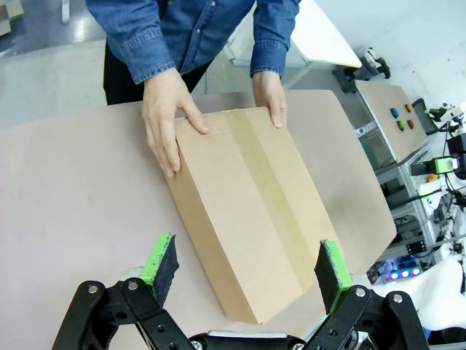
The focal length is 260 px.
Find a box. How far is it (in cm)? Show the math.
Position in the image: (256, 220)
Edges: (209, 114), (292, 302)
Size in pixels = sqrt((292 - 209)**2 + (302 - 114)**2) = 206 px
Physical size ~ 34.8 cm
Depth = focal length * physical size / size in pixels = 260 * 34.8 / 206 = 43.9 cm
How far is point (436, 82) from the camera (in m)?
2.067
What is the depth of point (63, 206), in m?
0.372
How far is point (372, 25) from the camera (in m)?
2.085
